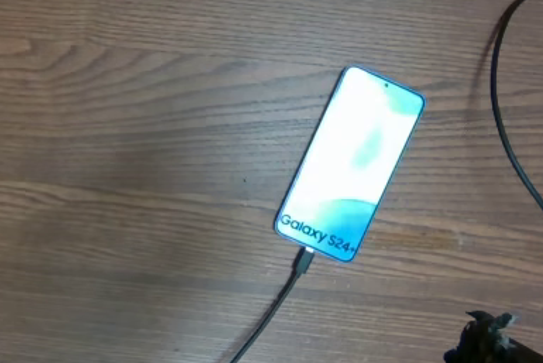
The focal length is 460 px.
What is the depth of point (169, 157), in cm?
39.9
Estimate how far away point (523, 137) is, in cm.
39.9
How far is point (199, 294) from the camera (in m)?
0.406
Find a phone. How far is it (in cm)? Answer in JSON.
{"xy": [370, 119], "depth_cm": 38.9}
